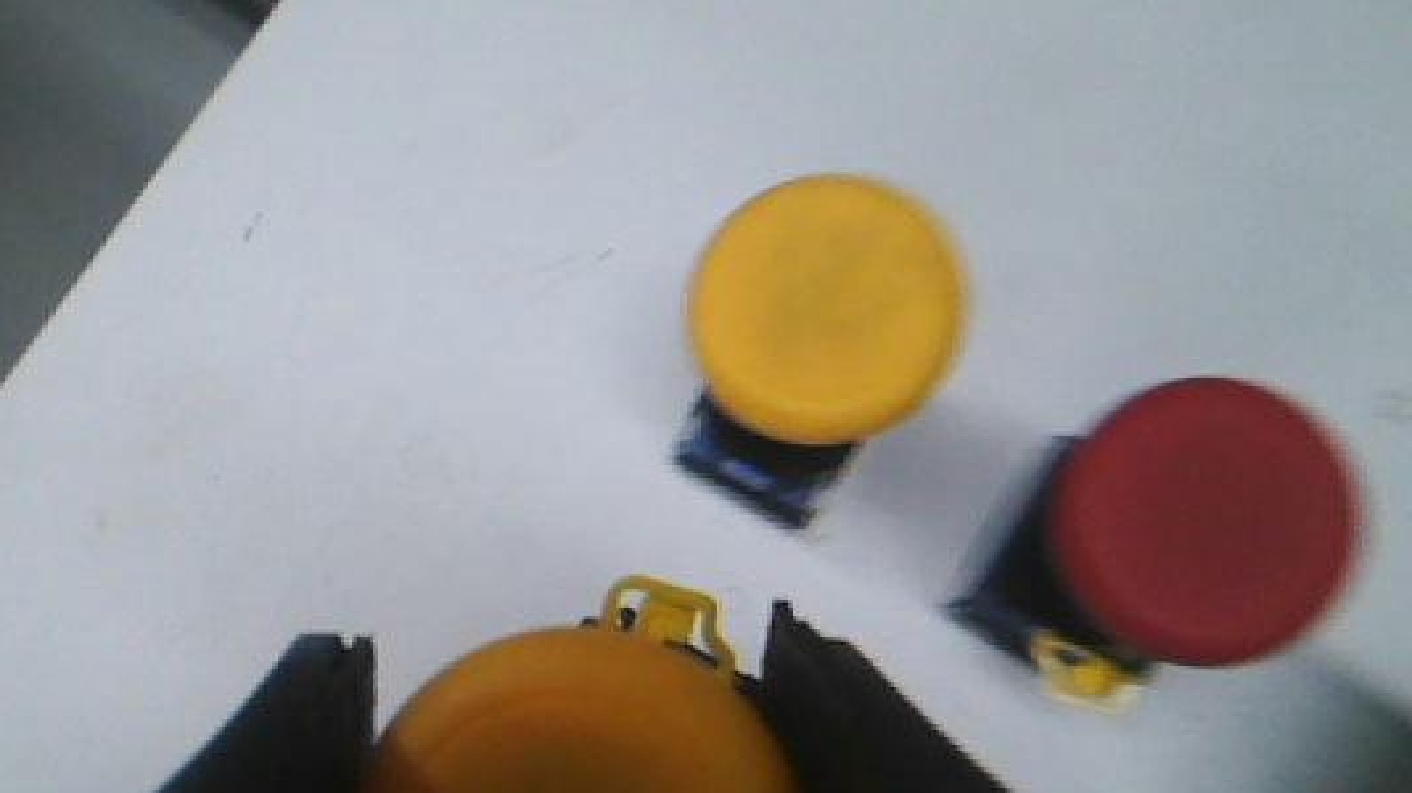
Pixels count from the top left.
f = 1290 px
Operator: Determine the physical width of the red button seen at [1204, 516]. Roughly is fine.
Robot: roughly 4 cm
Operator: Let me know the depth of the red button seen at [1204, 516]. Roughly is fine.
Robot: roughly 16 cm
